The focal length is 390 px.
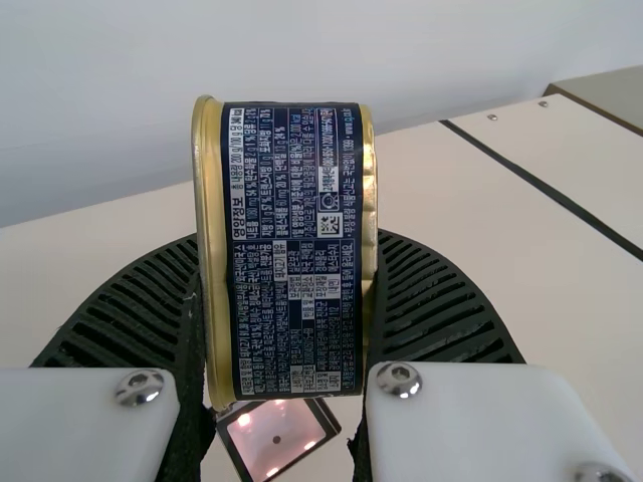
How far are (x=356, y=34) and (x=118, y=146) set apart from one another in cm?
26.5

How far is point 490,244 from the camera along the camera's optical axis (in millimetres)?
371

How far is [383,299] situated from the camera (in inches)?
3.87

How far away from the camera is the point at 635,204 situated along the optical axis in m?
0.454

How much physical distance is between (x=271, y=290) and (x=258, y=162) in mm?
34

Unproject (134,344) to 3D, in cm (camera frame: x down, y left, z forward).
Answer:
(2.4, 4.0, 8.4)

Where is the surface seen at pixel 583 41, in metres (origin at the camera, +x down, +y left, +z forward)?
(-0.326, -0.441, 0.654)

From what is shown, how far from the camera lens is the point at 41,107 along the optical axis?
0.961ft

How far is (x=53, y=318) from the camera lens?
249mm

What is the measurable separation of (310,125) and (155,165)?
1.041 ft

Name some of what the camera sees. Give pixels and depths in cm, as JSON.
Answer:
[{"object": "can", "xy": [293, 242], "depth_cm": 10.3}]

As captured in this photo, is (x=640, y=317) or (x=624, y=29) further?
(x=624, y=29)

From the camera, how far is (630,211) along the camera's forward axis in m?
0.443

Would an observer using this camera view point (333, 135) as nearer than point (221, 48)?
Yes

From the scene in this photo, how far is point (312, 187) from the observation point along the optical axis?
0.101 meters

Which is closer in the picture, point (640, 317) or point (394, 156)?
point (640, 317)

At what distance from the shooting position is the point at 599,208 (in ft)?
1.443

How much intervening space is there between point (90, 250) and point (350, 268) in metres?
0.259
